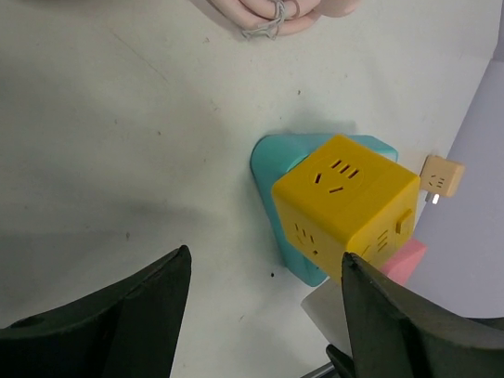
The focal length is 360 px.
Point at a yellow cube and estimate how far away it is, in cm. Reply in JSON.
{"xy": [348, 199], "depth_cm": 18.3}
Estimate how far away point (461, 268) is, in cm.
78.3
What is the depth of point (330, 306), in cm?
26.6
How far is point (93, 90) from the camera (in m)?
0.14
